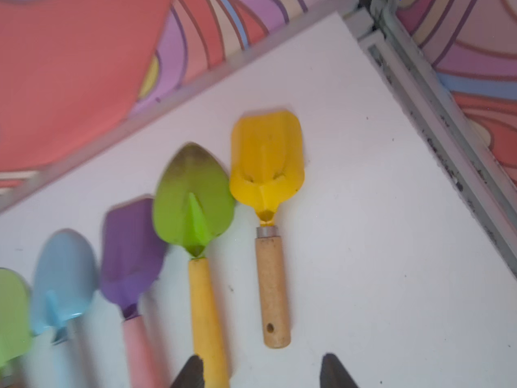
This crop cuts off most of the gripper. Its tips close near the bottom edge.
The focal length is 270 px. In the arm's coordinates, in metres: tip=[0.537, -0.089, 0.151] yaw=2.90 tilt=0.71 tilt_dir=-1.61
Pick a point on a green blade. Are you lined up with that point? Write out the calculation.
Green blade: pixel (193, 199)
Going straight down, the gripper lands at: (287, 323)
Offset right in the image: about -0.081 m
Offset up in the image: about 0.093 m
Image right, in the arm's axes = (cos(yaw), sin(yaw)) = (cos(2.90), sin(2.90)) = (-0.971, 0.239)
Image up, in the arm's axes = (-sin(yaw), cos(yaw)) = (-0.239, -0.971)
Move = offset right * image right + offset up * image up = -0.081 * (-0.971, 0.239) + 0.093 * (-0.239, -0.971) = (0.056, -0.110) m
Goal = tip + move = (0.537, -0.089) + (0.056, -0.110) = (0.593, -0.199) m
Length of the move = sqrt(0.056^2 + (-0.110)^2) = 0.123 m
Lined up (within 0.02 m)? 0.123 >= 0.02, so no
